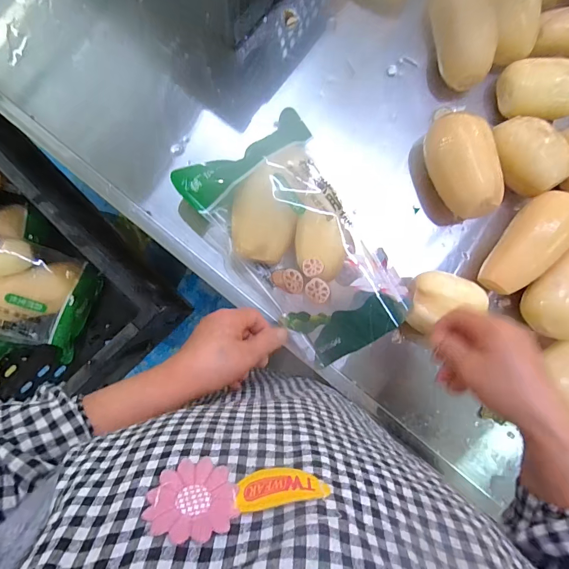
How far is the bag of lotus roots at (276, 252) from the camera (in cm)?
42.3
